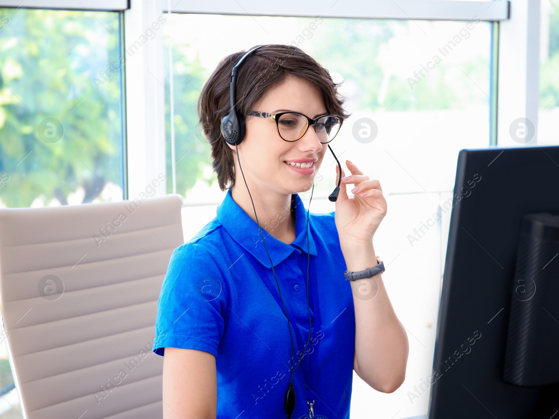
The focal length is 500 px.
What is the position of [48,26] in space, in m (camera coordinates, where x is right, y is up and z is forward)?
(-0.87, 0.69, 1.92)

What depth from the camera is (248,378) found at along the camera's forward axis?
3.35 feet

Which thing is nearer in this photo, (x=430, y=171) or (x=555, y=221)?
(x=555, y=221)

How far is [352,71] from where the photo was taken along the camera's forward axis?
7.87ft

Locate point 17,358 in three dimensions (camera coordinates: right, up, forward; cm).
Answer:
(-60, -34, 116)

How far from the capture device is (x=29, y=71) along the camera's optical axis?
1.92 metres

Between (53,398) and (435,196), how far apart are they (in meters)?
1.98

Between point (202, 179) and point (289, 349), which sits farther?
point (202, 179)

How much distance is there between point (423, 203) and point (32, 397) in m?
1.97

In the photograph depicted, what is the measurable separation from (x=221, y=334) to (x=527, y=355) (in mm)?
607

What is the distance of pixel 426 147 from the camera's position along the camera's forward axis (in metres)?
2.52

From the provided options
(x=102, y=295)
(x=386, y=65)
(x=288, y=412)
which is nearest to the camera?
(x=288, y=412)

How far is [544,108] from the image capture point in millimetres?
2586

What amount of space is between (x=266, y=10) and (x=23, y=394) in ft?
5.24

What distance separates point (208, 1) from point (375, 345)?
4.85 ft

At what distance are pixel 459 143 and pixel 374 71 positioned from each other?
600 mm

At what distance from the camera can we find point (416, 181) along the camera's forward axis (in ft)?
8.32

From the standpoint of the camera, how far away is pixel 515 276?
0.53 m

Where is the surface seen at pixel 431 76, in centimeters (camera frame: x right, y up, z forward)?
(75, 66, 249)

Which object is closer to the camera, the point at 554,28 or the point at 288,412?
the point at 288,412

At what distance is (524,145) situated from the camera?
0.53 meters

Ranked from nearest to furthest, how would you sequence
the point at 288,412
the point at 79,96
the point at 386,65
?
the point at 288,412
the point at 79,96
the point at 386,65

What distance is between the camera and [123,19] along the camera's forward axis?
2.02 metres
